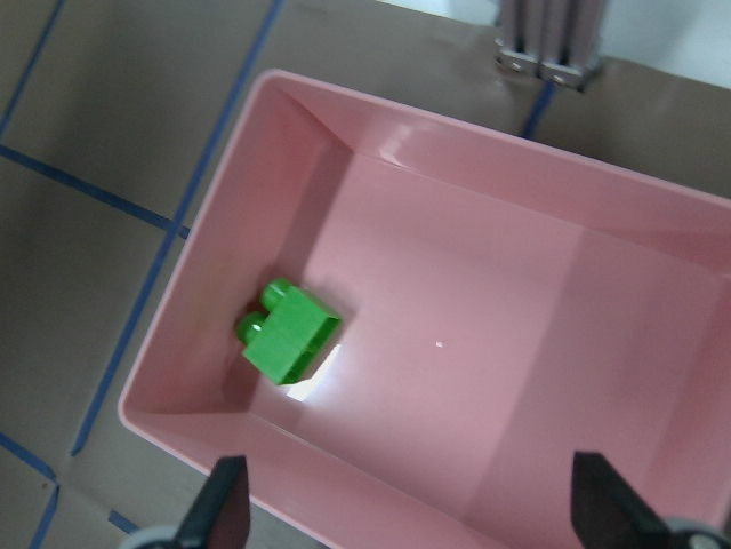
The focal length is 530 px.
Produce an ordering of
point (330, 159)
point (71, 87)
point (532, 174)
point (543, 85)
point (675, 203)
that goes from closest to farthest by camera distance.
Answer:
point (675, 203), point (532, 174), point (543, 85), point (330, 159), point (71, 87)

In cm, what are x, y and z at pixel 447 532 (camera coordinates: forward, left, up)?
(34.4, -5.1, -16.7)

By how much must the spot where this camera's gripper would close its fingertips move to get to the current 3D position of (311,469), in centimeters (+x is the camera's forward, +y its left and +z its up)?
(19.9, 5.0, -7.4)

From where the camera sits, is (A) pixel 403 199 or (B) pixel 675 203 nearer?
(B) pixel 675 203

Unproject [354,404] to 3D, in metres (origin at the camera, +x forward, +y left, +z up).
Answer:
(0.393, 0.010, -0.096)

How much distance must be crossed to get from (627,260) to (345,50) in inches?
10.67

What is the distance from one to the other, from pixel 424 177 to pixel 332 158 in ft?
0.25

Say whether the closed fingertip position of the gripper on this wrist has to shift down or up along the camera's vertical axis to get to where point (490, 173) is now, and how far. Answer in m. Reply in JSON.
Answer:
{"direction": "up", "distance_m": 0.122}

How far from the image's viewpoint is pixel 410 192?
1.316 feet

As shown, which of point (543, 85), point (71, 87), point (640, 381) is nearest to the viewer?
point (640, 381)

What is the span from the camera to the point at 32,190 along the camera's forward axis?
51.0cm

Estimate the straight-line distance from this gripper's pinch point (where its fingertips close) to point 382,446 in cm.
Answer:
23.3

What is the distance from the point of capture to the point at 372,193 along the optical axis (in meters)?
0.41

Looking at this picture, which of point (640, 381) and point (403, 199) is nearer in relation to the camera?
point (640, 381)

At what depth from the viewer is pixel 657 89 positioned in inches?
14.36

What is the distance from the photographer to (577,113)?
1.238ft

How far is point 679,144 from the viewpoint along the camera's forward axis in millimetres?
357

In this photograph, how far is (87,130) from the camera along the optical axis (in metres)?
0.50

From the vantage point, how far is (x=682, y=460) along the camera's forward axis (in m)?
0.30

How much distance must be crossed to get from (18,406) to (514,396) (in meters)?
0.44

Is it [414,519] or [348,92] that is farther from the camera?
[414,519]

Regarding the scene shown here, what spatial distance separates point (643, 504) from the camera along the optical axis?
116mm

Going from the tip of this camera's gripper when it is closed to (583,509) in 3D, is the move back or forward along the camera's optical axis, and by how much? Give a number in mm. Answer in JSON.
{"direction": "back", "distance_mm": 23}

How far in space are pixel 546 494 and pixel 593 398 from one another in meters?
0.07

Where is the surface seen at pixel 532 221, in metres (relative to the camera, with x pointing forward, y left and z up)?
(0.374, -0.116, 0.037)

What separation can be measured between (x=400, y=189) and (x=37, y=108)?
1.259ft

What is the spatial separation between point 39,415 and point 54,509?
0.08 m
